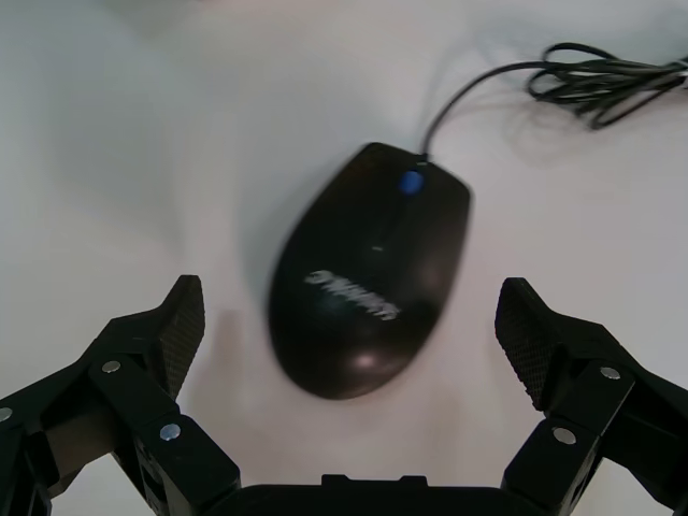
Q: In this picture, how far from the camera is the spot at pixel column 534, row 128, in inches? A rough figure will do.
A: 10in
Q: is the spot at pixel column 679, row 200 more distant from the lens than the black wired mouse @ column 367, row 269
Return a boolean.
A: True
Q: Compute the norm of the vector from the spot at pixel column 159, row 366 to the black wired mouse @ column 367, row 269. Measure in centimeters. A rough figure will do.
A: 8cm
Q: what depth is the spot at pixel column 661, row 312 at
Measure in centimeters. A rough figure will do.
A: 21cm
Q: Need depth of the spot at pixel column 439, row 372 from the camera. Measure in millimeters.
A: 184mm
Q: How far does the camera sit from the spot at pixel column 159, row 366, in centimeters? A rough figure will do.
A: 11cm
